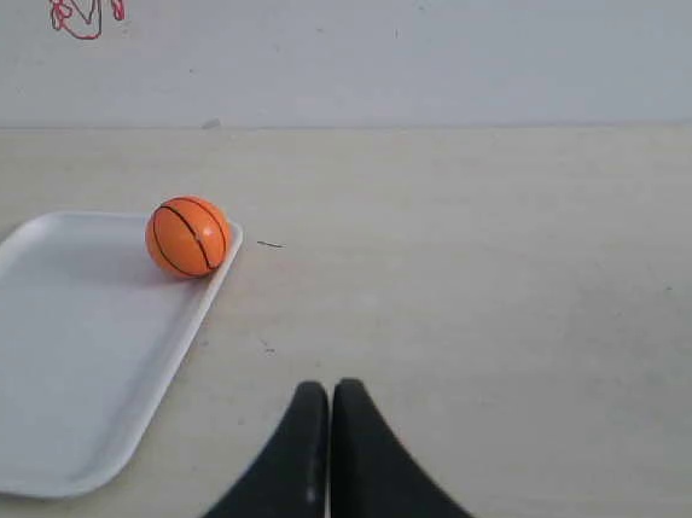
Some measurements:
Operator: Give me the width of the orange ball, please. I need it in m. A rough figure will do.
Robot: roughly 0.06 m
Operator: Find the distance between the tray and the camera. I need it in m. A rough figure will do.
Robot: About 0.38 m from the camera.
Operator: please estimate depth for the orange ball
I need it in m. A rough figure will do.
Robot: About 0.41 m from the camera.
